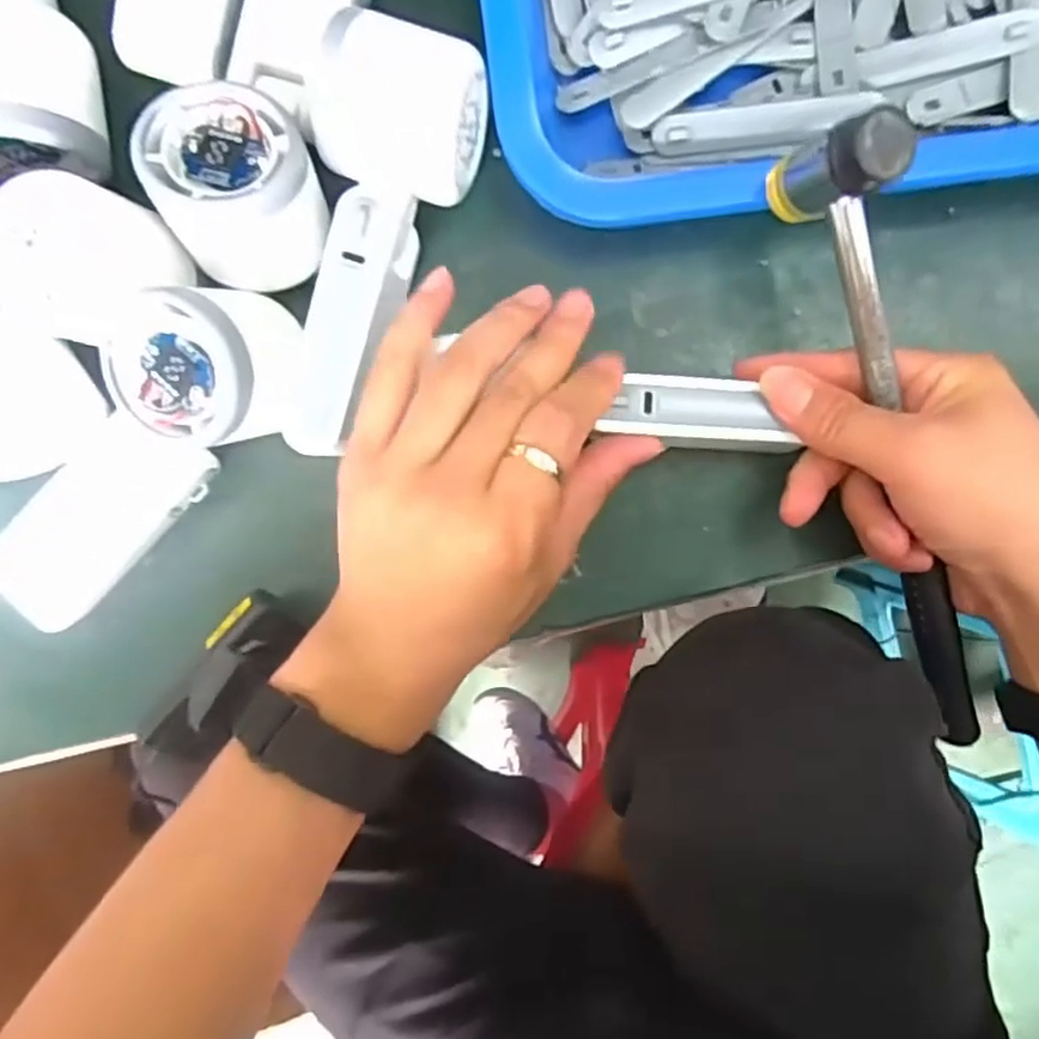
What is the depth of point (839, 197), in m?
0.277
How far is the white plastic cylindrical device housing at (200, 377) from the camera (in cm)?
29.6
